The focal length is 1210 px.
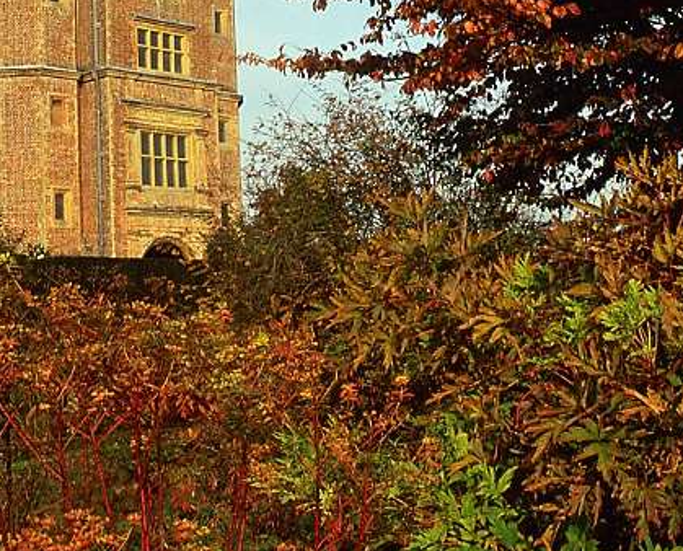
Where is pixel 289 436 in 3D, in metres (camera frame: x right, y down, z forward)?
(-0.24, 0.74, 5.62)

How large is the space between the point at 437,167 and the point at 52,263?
6.53 m

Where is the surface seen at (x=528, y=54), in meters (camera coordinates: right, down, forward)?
(1.22, -1.44, 7.90)

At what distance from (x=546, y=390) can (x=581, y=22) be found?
4418mm

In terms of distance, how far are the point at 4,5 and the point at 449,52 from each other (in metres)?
23.6

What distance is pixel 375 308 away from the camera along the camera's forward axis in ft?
19.4

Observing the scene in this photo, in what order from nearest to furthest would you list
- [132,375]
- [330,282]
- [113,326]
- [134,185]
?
[132,375] → [113,326] → [330,282] → [134,185]

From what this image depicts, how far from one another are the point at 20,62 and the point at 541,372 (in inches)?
1038

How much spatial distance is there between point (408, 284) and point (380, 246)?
1.02ft

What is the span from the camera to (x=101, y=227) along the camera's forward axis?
29966mm

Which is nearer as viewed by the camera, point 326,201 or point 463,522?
point 463,522

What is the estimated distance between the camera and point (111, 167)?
98.1 feet

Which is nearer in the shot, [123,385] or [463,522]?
[123,385]

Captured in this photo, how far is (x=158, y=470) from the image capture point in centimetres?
383

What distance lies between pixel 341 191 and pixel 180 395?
26.3 ft

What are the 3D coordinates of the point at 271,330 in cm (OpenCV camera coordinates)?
(-32, 25, 558)

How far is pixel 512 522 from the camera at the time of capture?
198 inches

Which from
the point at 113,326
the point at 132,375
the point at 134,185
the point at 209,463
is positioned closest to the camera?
the point at 132,375

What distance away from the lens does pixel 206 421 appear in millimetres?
3925

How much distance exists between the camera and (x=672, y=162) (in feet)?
17.5

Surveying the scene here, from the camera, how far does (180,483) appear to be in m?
5.97

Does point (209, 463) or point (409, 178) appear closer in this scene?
point (209, 463)

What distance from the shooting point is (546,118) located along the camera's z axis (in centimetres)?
904
